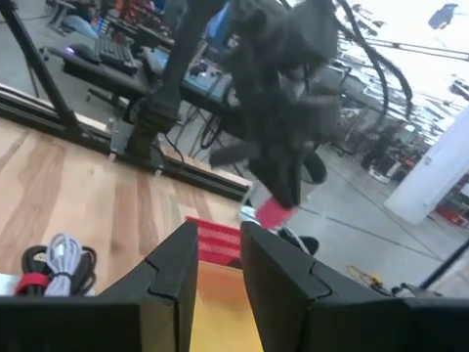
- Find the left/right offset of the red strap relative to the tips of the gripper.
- 14.7cm to the left
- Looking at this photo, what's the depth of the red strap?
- approx. 27.4cm
